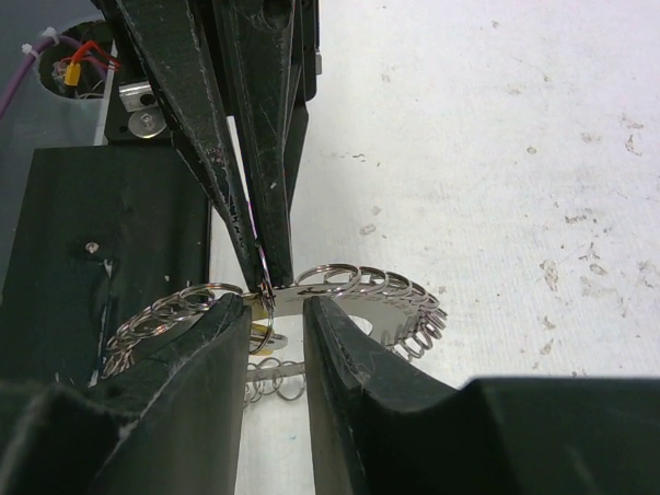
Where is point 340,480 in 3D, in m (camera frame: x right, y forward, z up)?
(0.002, 0.075, -0.037)

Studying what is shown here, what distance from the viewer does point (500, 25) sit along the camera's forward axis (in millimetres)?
432

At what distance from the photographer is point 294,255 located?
0.32m

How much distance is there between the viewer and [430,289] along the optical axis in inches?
12.49

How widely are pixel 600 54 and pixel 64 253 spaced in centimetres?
45.7

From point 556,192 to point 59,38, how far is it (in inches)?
16.71

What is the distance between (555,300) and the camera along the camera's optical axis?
32.0 cm

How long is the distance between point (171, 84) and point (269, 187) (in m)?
0.04

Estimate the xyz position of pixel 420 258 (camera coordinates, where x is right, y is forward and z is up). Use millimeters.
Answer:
(60, 327, -8)

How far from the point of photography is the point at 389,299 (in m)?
0.17

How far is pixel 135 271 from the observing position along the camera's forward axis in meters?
0.31

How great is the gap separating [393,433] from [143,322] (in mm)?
148

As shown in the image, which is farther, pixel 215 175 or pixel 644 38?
pixel 644 38

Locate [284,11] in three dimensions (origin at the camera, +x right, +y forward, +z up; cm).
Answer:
(-1.3, 12.7, 6.4)

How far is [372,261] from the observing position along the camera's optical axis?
1.060ft

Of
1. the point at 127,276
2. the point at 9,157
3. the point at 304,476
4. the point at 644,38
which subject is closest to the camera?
the point at 304,476

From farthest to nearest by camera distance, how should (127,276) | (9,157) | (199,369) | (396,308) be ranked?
(9,157), (127,276), (396,308), (199,369)

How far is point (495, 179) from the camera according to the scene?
359 millimetres

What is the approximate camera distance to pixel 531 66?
1.352ft

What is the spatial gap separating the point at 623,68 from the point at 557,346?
0.26 m

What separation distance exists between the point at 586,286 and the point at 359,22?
11.13 inches

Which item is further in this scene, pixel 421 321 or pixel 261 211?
pixel 421 321

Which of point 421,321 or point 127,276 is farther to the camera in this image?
point 127,276
